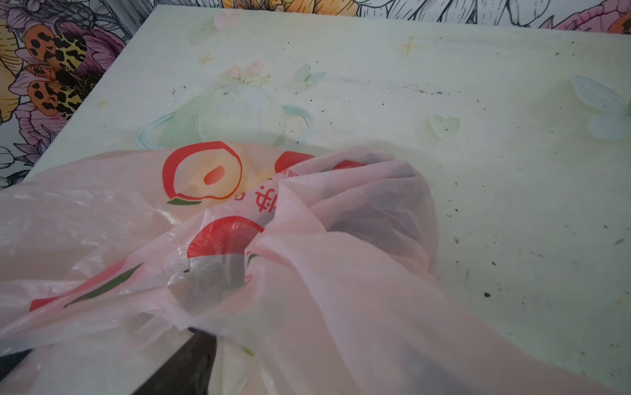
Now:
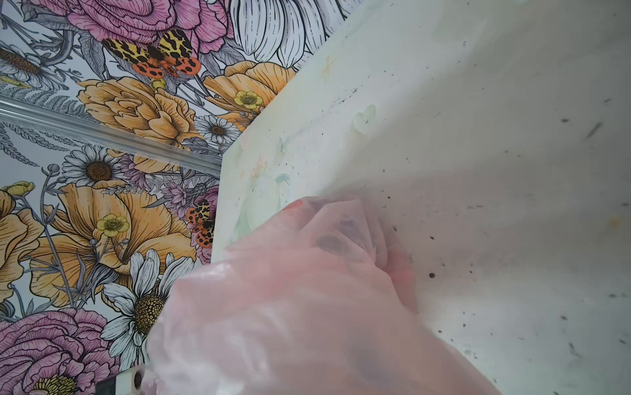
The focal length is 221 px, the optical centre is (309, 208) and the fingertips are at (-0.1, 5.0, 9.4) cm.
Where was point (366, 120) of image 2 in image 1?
[445, 128]
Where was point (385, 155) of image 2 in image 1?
[461, 171]
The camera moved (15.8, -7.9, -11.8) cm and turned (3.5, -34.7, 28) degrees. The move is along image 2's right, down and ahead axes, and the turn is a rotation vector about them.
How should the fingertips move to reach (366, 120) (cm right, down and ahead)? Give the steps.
Same point in image 1: (445, 128)
Lens distortion: small
Corrected for the turn = (445, 128) rotated by (-3.5, 34.7, -28) degrees = (638, -60)
Shift in x = 638 − 366 = 272 px
Pixels from centre = 638 − 309 = 329 px
Depth = (focal length × move right − pixels from centre × move ahead) ÷ shift = (221 × 15.8 − 329 × (-11.8)) ÷ 272 = (3491.8 − (-3882.2)) ÷ 272 = 7374 ÷ 272 = 27.1 cm
Right of the camera ≈ 7.0 cm
Down from the camera ≈ -10.1 cm
From the fingertips = (right, down, depth) − fingertips = (7.0, -10.1, 27.1) − (-0.1, 5.0, 9.4) = (7.1, -15.1, 17.7) cm
Between the fingers? no
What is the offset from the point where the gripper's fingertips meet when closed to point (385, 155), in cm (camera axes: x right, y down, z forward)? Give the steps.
Same point in image 1: (461, 171)
Lens distortion: small
Corrected for the turn = (461, 171) rotated by (-3.5, 34.7, -28) degrees = (750, -39)
Shift in x = 750 − 385 = 365 px
Pixels from centre = 750 − 309 = 441 px
Depth = (focal length × move right − pixels from centre × move ahead) ÷ shift = (221 × 15.8 − 441 × (-11.8)) ÷ 365 = (3491.8 − (-5203.8)) ÷ 365 = 8695.6 ÷ 365 = 23.8 cm
Right of the camera ≈ 8.2 cm
Down from the camera ≈ -5.4 cm
From the fingertips = (right, down, depth) − fingertips = (8.2, -5.4, 23.8) − (-0.1, 5.0, 9.4) = (8.3, -10.4, 14.4) cm
Between the fingers? no
